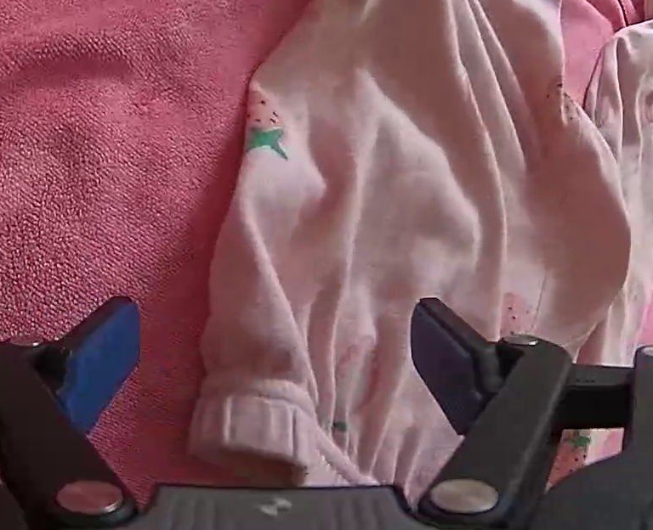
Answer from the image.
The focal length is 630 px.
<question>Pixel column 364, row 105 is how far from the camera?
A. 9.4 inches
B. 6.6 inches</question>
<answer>A.</answer>
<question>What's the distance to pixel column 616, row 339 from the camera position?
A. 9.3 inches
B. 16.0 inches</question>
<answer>B.</answer>
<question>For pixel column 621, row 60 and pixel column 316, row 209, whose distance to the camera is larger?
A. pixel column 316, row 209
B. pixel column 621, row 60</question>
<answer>B.</answer>
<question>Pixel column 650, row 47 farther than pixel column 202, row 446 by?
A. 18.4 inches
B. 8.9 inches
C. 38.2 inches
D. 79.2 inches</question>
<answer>B.</answer>
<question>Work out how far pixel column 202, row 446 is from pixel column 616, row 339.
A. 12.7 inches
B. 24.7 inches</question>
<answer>A.</answer>
